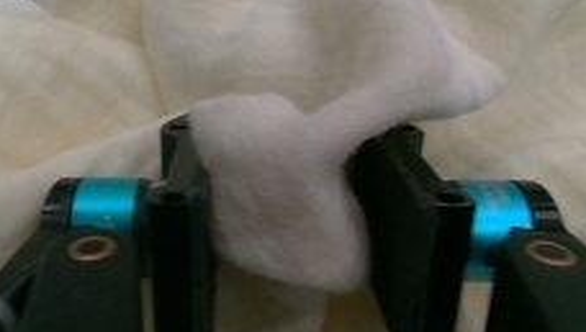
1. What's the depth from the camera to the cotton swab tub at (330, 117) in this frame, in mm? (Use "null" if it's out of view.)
null
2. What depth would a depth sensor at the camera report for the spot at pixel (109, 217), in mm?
78 millimetres
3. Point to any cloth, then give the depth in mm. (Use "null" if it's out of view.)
(304, 19), 111 millimetres
